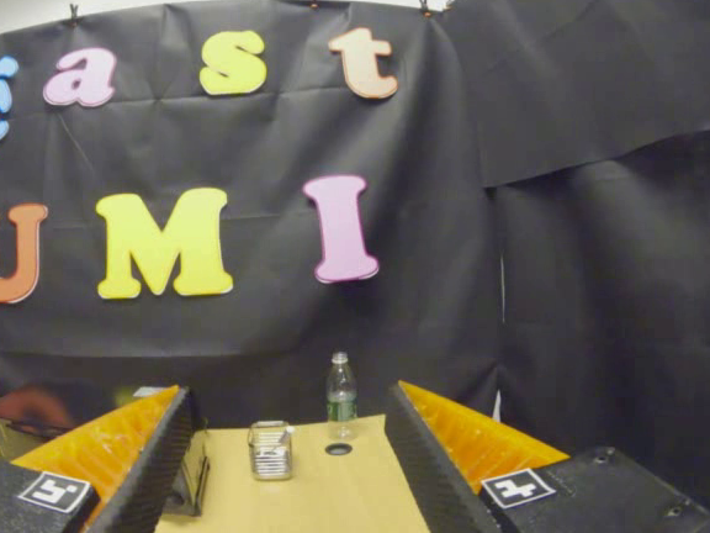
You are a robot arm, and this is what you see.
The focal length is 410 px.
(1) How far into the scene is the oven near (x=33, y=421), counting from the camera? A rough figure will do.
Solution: 0.40 metres, roughly.
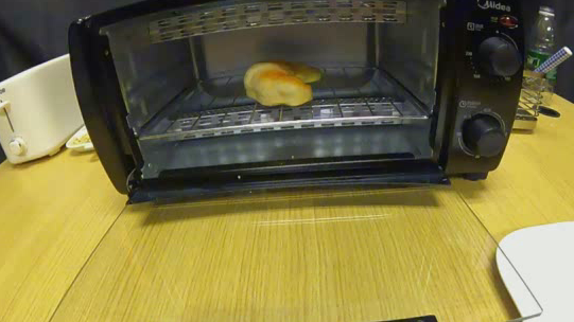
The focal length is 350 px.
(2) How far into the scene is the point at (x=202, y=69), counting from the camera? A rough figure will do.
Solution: 0.46 metres, roughly.
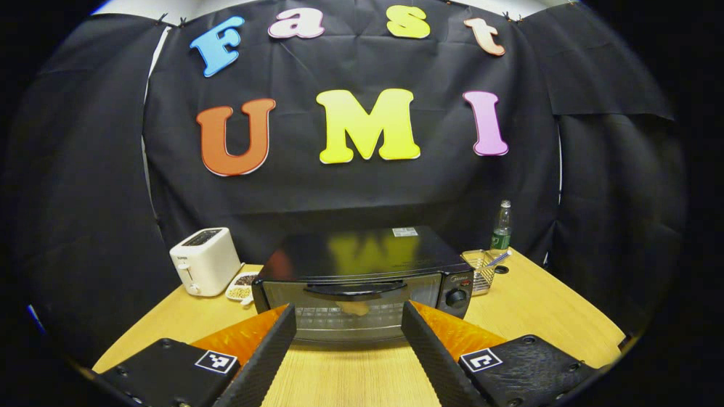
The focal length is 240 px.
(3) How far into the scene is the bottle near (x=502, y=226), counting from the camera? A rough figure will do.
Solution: 0.58 metres, roughly.
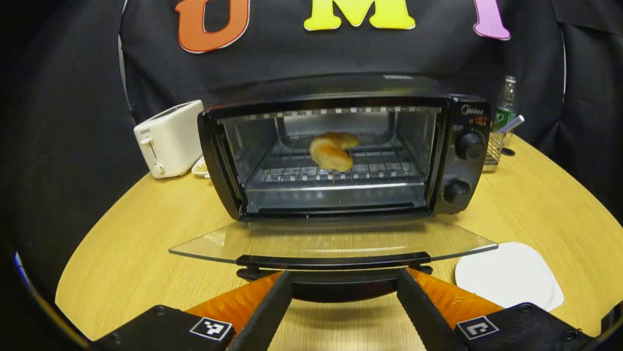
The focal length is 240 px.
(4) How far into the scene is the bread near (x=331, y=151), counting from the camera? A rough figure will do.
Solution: 0.32 metres, roughly.
